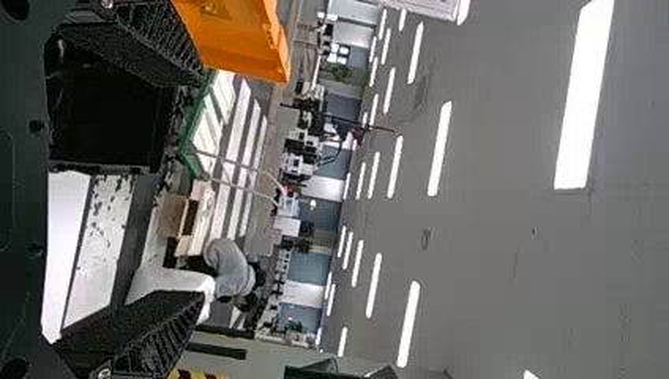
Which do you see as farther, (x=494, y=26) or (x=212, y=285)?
(x=494, y=26)

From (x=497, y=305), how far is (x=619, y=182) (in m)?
1.31

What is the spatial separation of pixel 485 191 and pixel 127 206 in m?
2.95

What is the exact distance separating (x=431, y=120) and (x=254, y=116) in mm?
2776

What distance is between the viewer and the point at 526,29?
10.228ft

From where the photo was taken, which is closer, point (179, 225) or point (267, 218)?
point (179, 225)

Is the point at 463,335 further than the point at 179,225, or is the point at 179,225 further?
the point at 463,335

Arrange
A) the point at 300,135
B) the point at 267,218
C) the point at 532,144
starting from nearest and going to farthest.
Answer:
the point at 532,144, the point at 267,218, the point at 300,135

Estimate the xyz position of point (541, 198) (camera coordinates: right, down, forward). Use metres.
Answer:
(1.459, 0.072, 2.394)

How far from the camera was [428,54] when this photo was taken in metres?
6.30

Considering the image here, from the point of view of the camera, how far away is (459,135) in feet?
13.59

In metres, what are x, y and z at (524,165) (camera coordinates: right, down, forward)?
(1.505, -0.182, 2.697)

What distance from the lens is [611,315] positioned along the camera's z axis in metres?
1.68

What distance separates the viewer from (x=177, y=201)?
269.1cm

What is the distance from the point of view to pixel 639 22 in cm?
185.7

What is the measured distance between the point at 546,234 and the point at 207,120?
260.1cm

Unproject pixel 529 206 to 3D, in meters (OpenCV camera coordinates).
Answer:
(1.443, 0.135, 2.522)

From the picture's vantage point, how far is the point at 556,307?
6.705ft

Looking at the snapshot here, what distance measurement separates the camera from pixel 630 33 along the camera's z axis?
6.252 ft

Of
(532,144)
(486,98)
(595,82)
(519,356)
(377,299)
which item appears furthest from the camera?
(377,299)

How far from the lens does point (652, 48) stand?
5.731 feet

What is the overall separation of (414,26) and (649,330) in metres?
7.65

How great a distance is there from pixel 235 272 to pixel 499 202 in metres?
2.42
